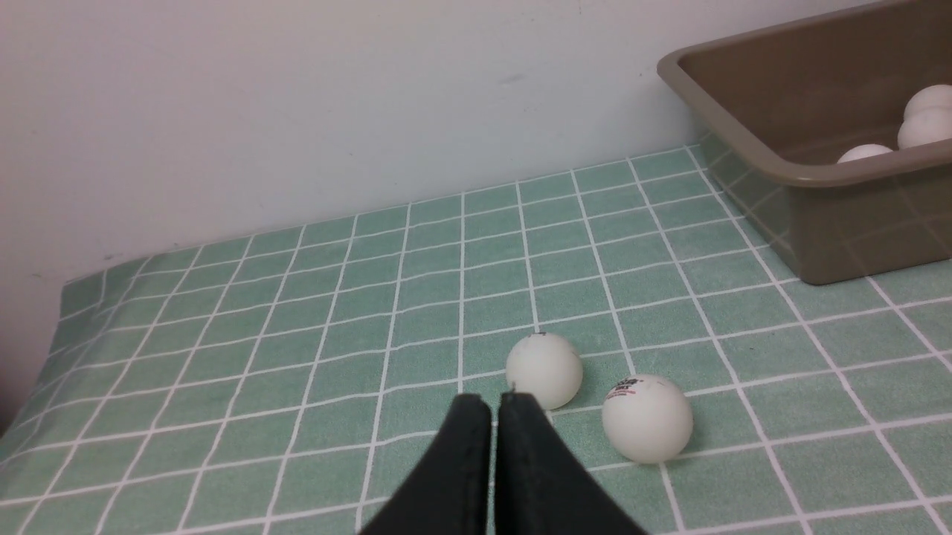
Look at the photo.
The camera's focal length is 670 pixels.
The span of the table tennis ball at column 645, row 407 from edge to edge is 0.038 meters.
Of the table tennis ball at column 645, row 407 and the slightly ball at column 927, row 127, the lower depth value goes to the table tennis ball.
